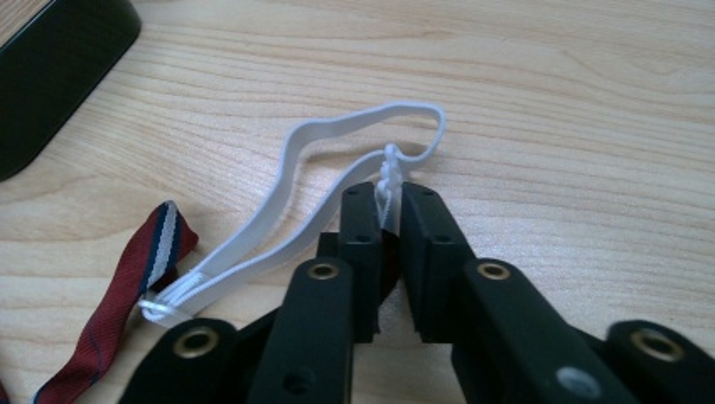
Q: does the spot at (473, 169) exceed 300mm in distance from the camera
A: no
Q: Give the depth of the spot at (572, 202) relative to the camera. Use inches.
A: Depth: 4.6in.
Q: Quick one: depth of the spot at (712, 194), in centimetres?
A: Somewhere near 11.5cm.
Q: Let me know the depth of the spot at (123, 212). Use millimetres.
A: Roughly 121mm from the viewpoint.
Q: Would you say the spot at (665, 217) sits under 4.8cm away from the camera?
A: no
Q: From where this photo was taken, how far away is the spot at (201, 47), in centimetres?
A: Depth: 15.1cm.
